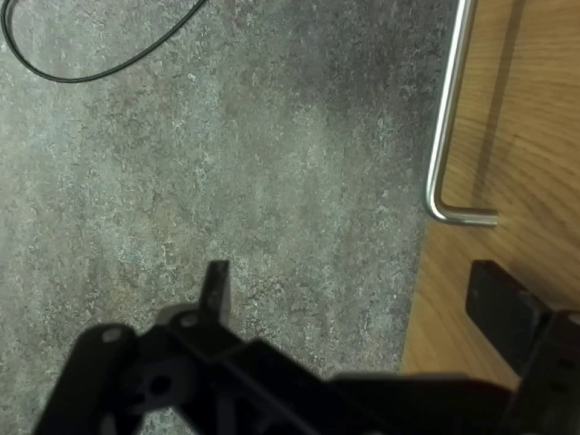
the handle at (446,108) z distance from camera: 182 mm
closest between pixel (389,151) and pixel (553,393): pixel (553,393)
nearer of pixel (23,393) and pixel (154,69): pixel (154,69)
camera-to-pixel (127,168) distance: 972 mm
pixel (106,274) to the handle at (446,108) straight line: 1045 mm
pixel (106,274) depth from viewpoint: 1071 mm
pixel (69,273) depth estimate: 1073 mm
